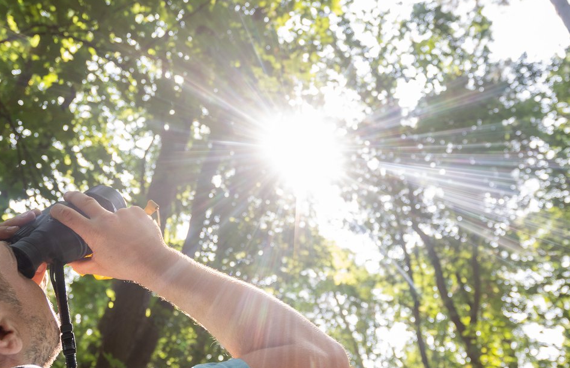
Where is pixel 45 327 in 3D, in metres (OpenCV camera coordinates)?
(-0.55, 0.34, 1.14)

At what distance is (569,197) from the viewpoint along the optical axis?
9.50 m

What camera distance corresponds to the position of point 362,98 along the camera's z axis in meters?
10.9

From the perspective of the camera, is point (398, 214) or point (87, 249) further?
point (398, 214)

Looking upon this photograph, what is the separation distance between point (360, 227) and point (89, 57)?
882 centimetres

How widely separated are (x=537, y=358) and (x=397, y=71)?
21.5ft

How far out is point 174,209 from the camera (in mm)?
8510

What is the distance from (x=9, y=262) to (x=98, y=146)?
432 centimetres

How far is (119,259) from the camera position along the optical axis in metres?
1.19

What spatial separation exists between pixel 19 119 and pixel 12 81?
67 centimetres

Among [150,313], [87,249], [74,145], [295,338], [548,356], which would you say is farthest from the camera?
[548,356]

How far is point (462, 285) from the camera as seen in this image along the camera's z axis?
34.0 feet

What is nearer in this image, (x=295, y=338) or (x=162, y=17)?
(x=295, y=338)

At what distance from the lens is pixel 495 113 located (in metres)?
10.0

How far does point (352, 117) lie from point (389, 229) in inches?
107

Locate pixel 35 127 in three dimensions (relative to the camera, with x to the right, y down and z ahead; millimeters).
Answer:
(-1577, -340, 3281)

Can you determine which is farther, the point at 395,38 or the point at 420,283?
the point at 420,283

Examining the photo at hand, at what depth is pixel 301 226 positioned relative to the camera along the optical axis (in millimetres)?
9892

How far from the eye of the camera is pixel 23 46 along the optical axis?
4.98m

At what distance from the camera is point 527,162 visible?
9.70 meters

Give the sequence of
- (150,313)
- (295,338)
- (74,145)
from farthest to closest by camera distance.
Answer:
(150,313), (74,145), (295,338)

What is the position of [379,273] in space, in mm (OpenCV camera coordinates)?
(2586, 2466, 13125)

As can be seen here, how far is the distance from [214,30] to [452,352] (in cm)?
981
